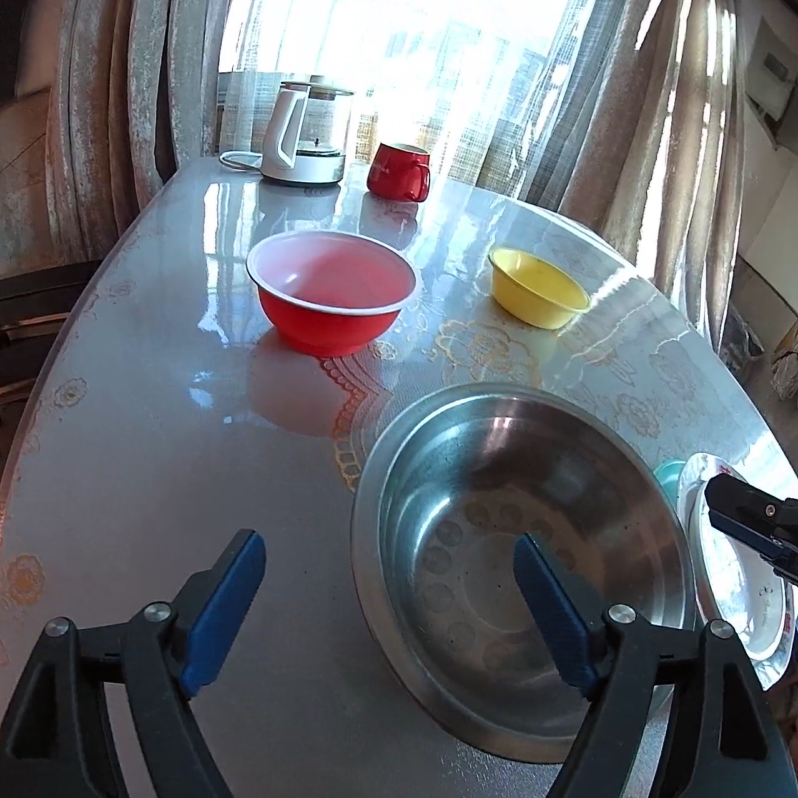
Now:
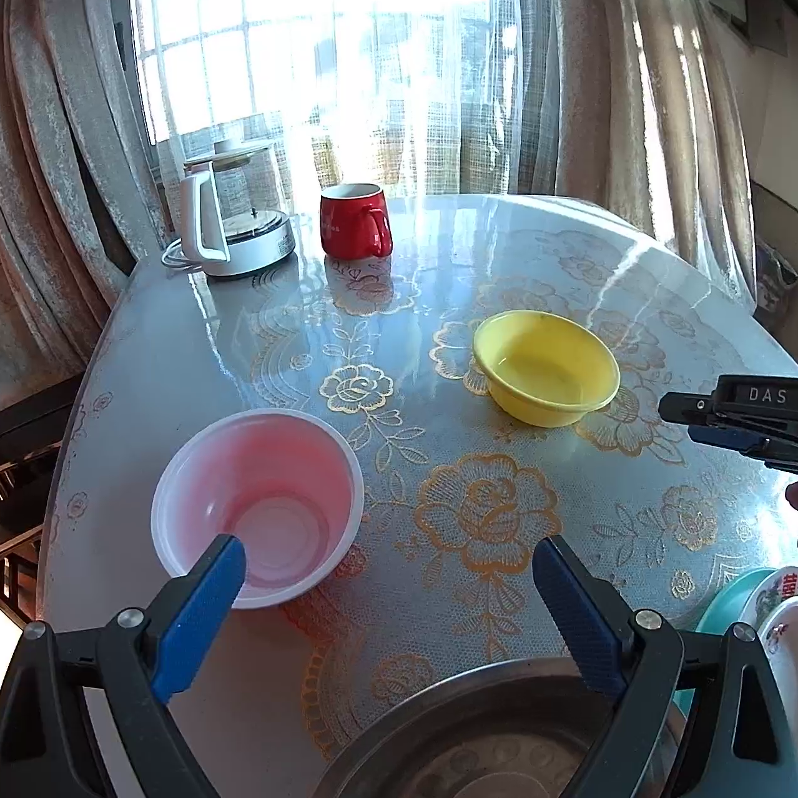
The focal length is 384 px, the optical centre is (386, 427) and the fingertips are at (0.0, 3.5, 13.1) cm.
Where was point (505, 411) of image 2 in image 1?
[503, 307]
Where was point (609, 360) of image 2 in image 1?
[585, 297]
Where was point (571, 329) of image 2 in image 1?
[560, 276]
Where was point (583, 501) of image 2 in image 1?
[558, 372]
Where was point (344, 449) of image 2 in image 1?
[406, 262]
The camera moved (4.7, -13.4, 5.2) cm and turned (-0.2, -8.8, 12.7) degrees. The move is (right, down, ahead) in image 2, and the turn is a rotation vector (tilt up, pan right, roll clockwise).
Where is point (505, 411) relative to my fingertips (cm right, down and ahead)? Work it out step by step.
Match in image 1: (503, 307)
Lens distortion: too large to triangulate
Estimated depth ≈ 27.6 cm
Right of the camera ≈ 8.9 cm
Down from the camera ≈ -1.2 cm
From the fingertips = (right, down, depth) − fingertips = (8.9, -1.2, 27.6) − (0.0, 3.5, 13.1) = (8.9, -4.7, 14.5) cm
Would closing now pinch that exact spot? no
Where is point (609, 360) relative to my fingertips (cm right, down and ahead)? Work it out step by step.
Match in image 1: (585, 297)
Lens distortion: too large to triangulate
Estimated depth ≈ 26.3 cm
Right of the camera ≈ 17.6 cm
Down from the camera ≈ -5.3 cm
From the fingertips = (right, down, depth) − fingertips = (17.6, -5.3, 26.3) − (0.0, 3.5, 13.1) = (17.6, -8.8, 13.2) cm
Would closing now pinch that exact spot? no
